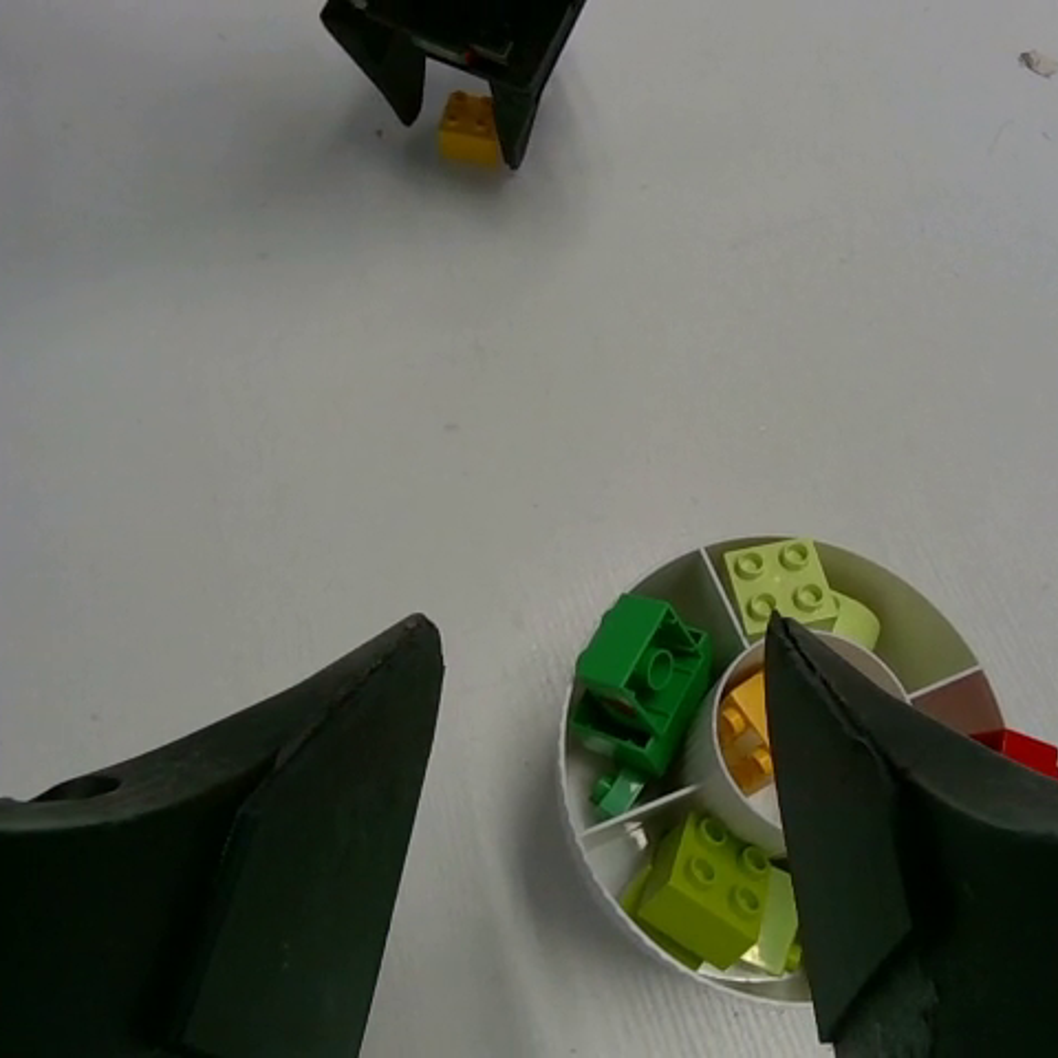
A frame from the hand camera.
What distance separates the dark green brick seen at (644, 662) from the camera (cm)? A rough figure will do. 27 cm
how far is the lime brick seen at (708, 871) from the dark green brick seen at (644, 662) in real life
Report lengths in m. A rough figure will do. 0.06 m
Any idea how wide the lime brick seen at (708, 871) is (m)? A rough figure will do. 0.03 m
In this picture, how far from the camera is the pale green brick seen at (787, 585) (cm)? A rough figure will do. 29 cm
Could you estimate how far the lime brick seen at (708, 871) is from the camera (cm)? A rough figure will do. 26 cm
